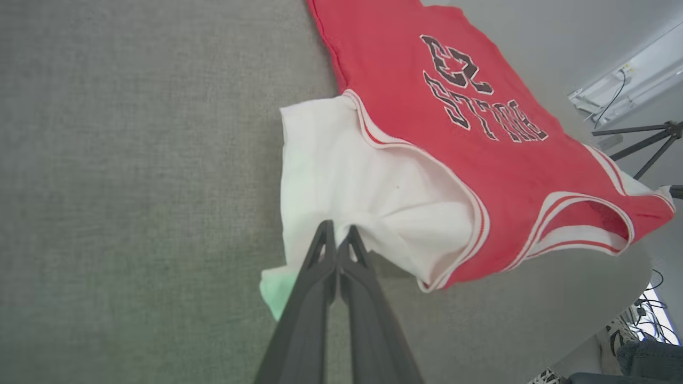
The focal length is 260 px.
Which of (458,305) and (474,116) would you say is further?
(474,116)

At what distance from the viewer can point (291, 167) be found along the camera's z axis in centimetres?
14.2

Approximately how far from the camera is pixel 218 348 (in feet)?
0.42

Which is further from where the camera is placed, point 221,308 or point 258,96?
point 258,96

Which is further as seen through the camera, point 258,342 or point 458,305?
point 458,305

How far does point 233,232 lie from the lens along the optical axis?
0.15 m

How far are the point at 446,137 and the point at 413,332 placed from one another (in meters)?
0.15

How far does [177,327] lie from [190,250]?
0.120 feet

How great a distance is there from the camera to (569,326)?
22.5 centimetres

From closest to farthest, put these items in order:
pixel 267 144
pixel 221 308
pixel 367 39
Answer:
1. pixel 221 308
2. pixel 267 144
3. pixel 367 39

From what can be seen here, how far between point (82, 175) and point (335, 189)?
0.427ft

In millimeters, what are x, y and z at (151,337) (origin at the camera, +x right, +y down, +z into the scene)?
(-87, 71, 118)

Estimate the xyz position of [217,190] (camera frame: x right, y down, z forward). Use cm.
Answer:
(-7.1, 0.4, 15.2)

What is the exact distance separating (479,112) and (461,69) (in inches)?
2.69

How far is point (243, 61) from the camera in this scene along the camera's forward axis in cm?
20.3

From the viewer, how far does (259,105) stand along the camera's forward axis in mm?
188

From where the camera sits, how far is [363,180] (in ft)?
0.48

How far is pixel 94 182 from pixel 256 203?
0.268 ft

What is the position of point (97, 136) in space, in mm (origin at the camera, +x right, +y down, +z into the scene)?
(-133, -26, 140)

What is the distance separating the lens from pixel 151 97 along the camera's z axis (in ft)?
0.53

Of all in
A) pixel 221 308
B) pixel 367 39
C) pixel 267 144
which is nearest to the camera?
pixel 221 308

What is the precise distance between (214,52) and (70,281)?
17.0 cm

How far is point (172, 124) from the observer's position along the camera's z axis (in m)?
0.16
